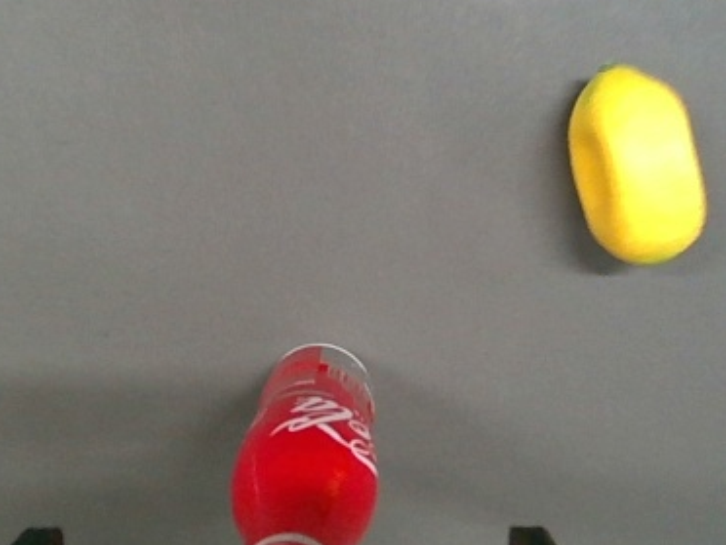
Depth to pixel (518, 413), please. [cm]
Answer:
36.6 cm
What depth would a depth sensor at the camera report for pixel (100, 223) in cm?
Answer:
34.6 cm
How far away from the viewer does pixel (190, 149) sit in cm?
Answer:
34.3 cm
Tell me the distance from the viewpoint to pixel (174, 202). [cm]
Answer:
34.6 cm
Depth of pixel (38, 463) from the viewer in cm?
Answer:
36.0 cm
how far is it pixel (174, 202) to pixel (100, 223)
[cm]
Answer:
3.7 cm
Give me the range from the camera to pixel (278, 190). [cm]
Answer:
34.7 cm
